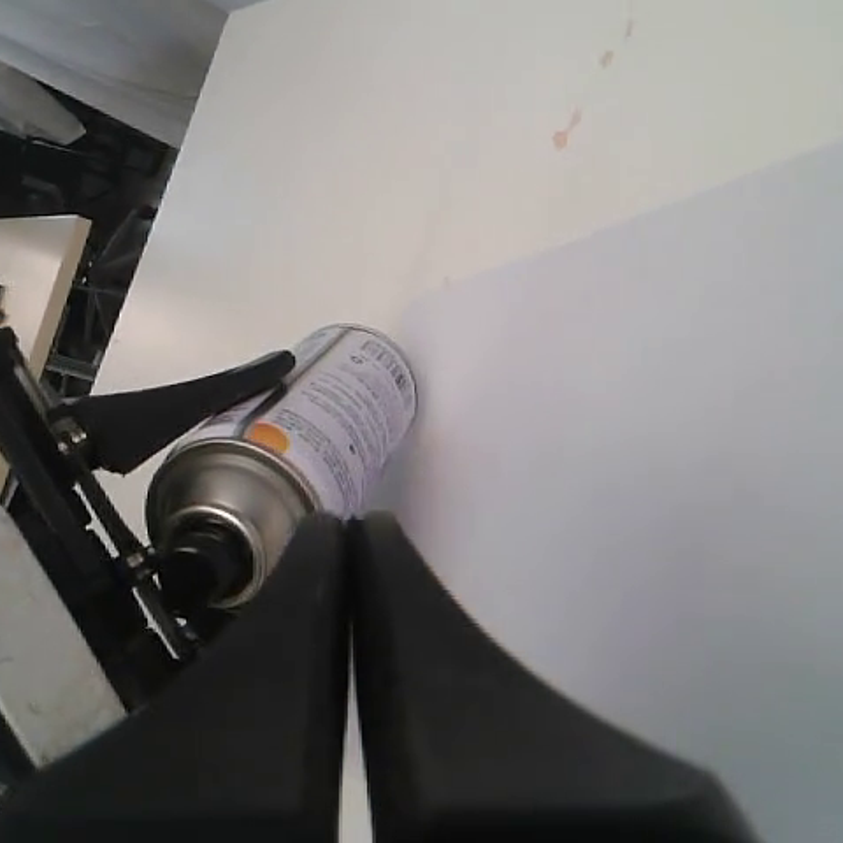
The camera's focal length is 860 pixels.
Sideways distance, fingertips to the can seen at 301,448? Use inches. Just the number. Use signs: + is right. -0.4
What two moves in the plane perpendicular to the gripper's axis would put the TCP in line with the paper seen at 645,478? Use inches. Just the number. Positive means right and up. (+3.4, -1.5)
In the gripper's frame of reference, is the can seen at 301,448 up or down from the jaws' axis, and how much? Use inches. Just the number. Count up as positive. -0.9
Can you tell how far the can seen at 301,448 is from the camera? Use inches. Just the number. 9.1
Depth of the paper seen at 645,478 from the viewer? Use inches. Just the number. 9.7
